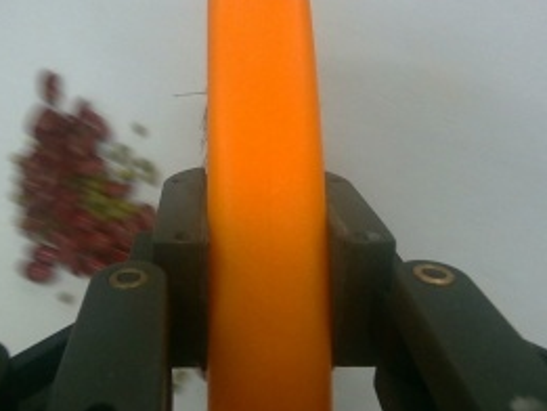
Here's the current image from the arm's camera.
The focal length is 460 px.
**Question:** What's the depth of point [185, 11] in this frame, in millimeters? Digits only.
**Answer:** 208

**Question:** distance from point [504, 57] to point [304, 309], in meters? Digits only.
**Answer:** 0.160

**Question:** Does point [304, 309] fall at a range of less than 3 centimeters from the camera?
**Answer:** nope

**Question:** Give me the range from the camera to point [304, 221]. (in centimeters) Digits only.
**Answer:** 7.8

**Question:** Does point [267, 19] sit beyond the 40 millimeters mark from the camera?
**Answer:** yep

